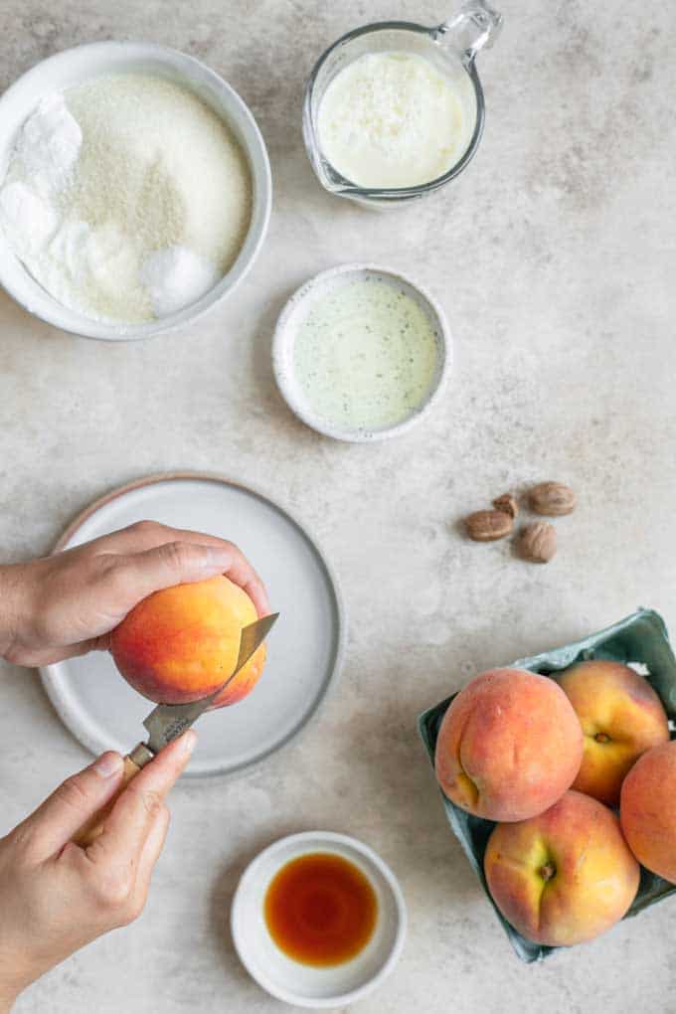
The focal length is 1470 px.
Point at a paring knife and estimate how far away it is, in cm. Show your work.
Pixel: (174, 724)
Edge pixels: (73, 840), (275, 612)
Apparent size = sqrt((275 - 73)^2 + (840 - 612)^2) = 305 px
True size ≈ 14.1 cm
Distance from the camera = focal length * true size / apparent size = 1470 * 14.1 / 305 = 68.0 cm
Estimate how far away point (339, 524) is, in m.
0.82
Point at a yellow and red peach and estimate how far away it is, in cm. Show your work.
Pixel: (508, 746)
Edge pixels: (469, 811), (548, 677)
Apparent size = sqrt((548 - 469)^2 + (811 - 677)^2) = 156 px
True size ≈ 7.5 cm
Distance from the camera = focal length * true size / apparent size = 1470 * 7.5 / 156 = 70.7 cm
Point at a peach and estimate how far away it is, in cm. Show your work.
Pixel: (563, 872)
Edge pixels: (491, 895), (629, 852)
Apparent size = sqrt((629 - 491)^2 + (895 - 852)^2) = 145 px
True size ≈ 7.2 cm
Distance from the camera = focal length * true size / apparent size = 1470 * 7.2 / 145 = 73.0 cm
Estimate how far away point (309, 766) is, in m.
0.82
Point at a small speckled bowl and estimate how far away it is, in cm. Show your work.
Pixel: (289, 341)
Edge pixels: (272, 359), (449, 339)
Apparent size = sqrt((449 - 272)^2 + (359 - 339)^2) = 178 px
True size ≈ 9.6 cm
Distance from the camera = focal length * true size / apparent size = 1470 * 9.6 / 178 = 79.3 cm
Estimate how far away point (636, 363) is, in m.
0.84
